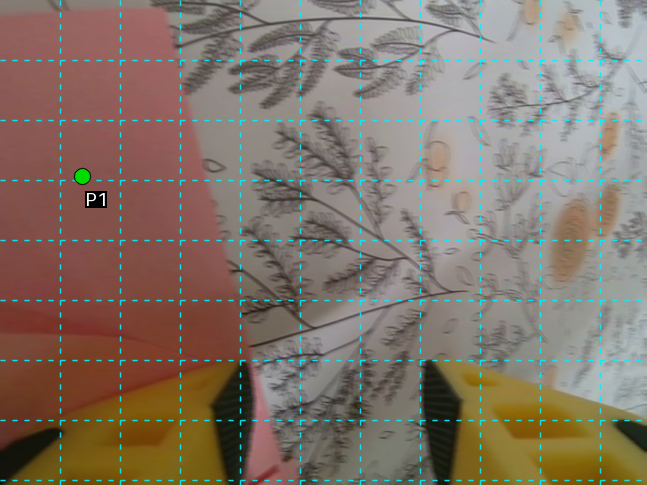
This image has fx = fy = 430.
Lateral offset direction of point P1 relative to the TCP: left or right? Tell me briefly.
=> Left, judging by the image.
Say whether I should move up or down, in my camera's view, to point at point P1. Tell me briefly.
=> Up.
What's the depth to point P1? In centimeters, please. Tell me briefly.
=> The camera is 6.9 cm from point P1.
